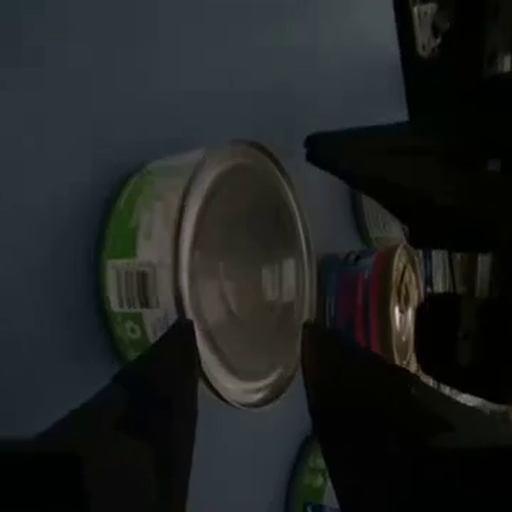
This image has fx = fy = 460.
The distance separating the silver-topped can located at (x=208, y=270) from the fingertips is 3.5 centimetres.
